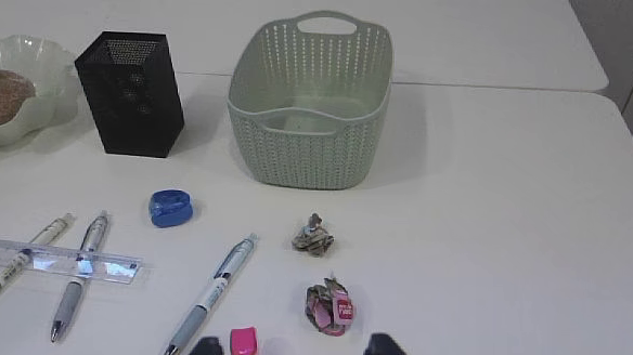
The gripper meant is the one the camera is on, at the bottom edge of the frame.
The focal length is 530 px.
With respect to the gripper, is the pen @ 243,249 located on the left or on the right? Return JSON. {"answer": "left"}
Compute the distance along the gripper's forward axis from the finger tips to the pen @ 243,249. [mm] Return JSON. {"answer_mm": 331}
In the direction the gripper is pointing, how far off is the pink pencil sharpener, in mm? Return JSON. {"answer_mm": 213}
